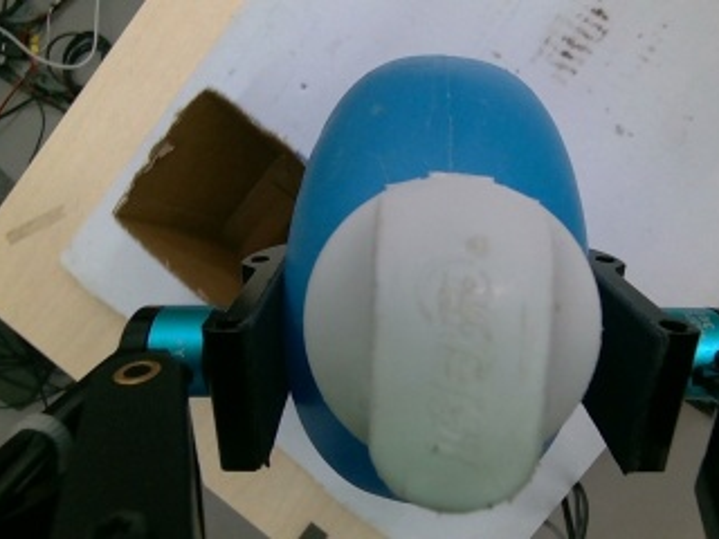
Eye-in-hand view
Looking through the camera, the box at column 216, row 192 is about 0.397 m away.
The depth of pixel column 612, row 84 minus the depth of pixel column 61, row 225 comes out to -0.086 m.
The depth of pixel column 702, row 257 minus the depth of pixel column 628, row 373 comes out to 0.324 m.
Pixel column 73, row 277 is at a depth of 0.499 m.
